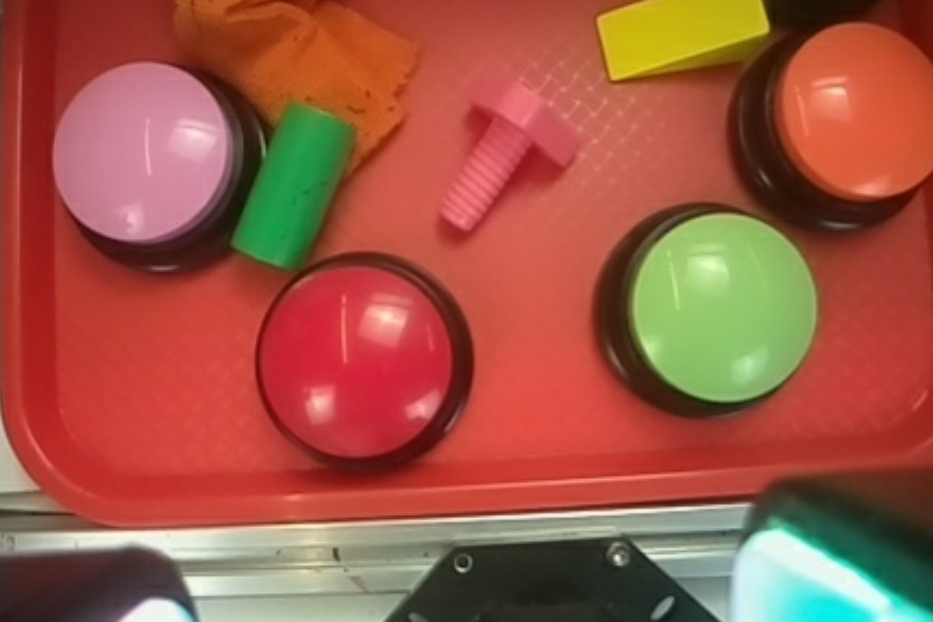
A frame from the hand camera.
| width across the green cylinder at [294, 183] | 1.1 in |
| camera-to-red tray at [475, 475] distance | 11.4 in |
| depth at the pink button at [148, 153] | 10.5 in |
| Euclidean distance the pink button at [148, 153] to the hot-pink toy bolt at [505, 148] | 5.3 in |
